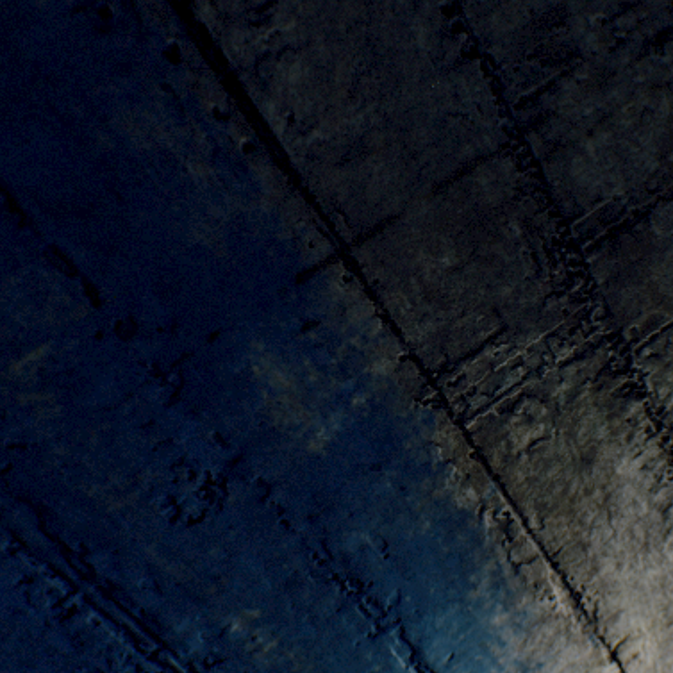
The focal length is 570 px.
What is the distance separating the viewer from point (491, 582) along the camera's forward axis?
3.72ft

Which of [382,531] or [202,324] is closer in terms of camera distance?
[202,324]

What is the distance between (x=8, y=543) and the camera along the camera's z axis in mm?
929

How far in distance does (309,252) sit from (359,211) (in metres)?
0.10

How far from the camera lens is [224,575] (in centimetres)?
101

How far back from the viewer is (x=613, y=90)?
35.3 inches

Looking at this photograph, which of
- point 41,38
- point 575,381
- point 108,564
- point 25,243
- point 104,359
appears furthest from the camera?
point 575,381

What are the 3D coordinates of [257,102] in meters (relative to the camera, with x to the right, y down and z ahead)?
(-0.11, -0.33, 0.81)

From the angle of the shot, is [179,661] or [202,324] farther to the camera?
[179,661]

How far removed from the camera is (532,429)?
1053 millimetres

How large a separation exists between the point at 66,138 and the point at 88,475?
49cm

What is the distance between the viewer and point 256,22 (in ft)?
2.56

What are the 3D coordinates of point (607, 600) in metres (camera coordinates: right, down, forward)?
(0.60, 0.58, 1.21)

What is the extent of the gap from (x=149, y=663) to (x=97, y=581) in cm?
19

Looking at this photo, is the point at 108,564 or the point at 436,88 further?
the point at 108,564

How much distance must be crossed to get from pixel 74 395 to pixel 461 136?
0.71 m

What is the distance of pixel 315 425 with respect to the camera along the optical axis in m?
0.97

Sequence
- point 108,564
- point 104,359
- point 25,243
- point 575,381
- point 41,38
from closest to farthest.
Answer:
point 41,38 < point 25,243 < point 104,359 < point 108,564 < point 575,381

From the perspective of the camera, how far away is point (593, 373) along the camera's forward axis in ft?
3.43

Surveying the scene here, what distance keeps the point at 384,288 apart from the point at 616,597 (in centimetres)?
89

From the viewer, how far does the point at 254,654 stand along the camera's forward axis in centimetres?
107

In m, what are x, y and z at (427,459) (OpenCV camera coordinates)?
(0.17, 0.22, 1.03)

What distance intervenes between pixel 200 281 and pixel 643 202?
77cm
